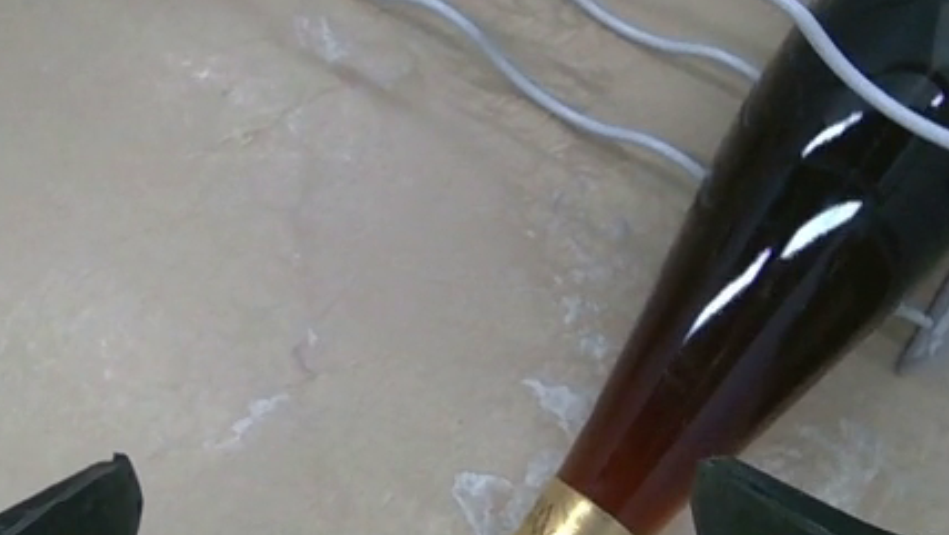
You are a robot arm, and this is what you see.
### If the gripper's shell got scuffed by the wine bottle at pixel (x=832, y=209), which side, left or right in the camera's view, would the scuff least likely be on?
left

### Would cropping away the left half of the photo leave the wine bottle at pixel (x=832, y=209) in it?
yes

